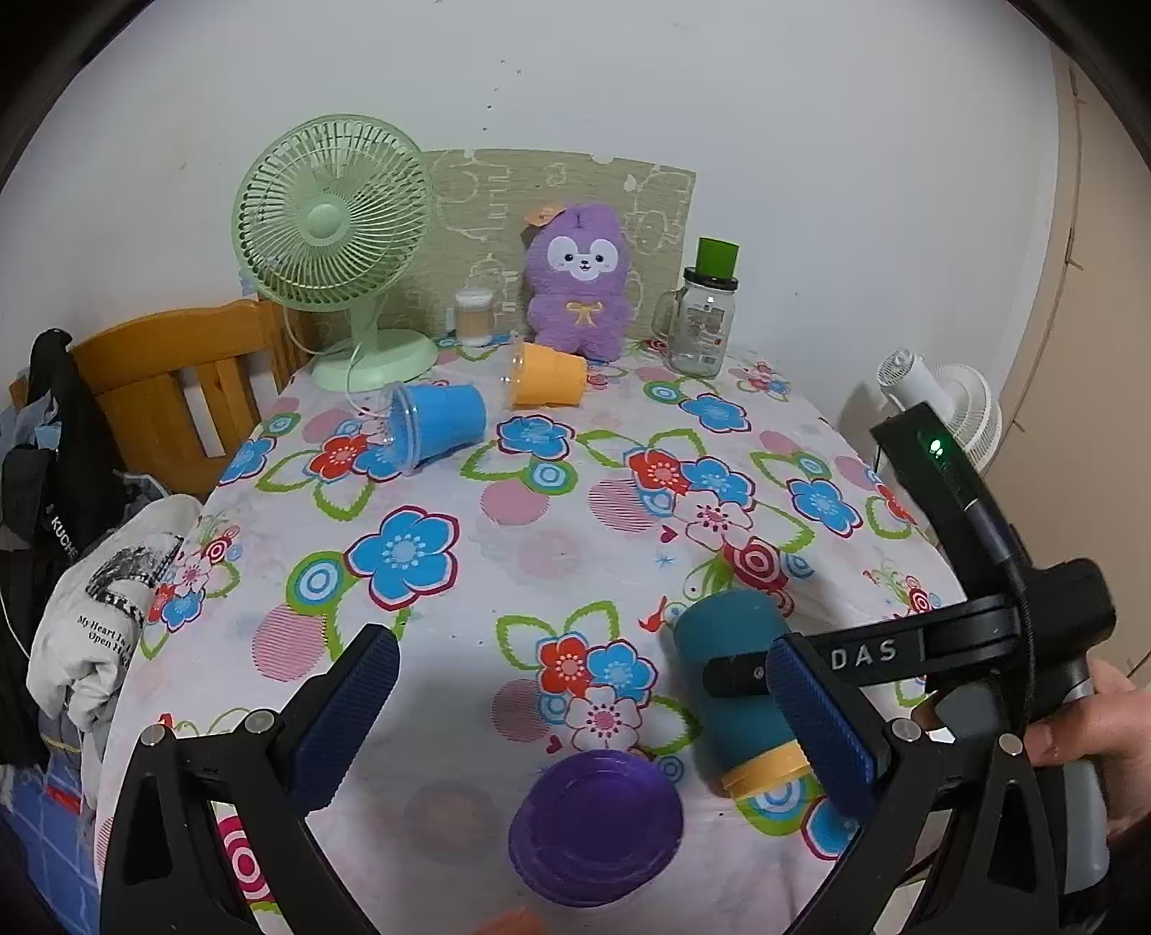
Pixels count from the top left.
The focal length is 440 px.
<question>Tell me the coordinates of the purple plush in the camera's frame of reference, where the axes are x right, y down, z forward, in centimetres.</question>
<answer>-0.3, -31.2, 50.6</answer>
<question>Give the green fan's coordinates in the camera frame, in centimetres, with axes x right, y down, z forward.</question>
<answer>-23.1, -27.7, 29.8</answer>
